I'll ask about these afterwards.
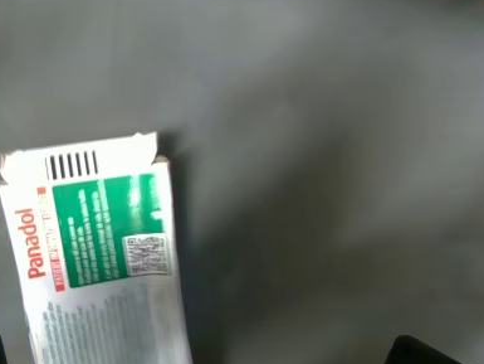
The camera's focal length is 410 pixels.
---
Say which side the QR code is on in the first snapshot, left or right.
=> left
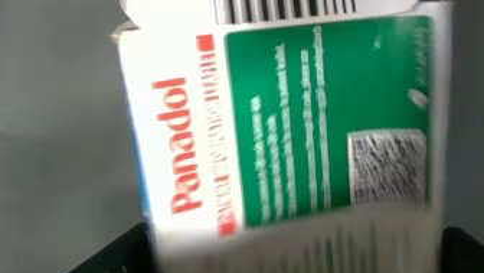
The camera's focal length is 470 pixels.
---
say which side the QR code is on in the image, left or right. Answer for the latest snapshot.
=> right
